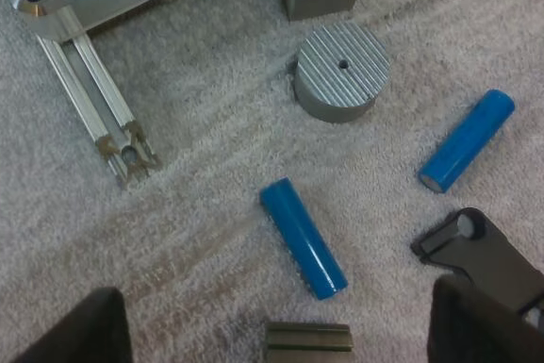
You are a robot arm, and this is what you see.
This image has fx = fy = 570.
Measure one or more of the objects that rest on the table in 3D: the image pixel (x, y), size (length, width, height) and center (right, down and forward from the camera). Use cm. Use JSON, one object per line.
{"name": "round metal cylinder", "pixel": [342, 70], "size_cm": [5.0, 4.8, 2.8], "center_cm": [3.7, -5.9, 32.0]}

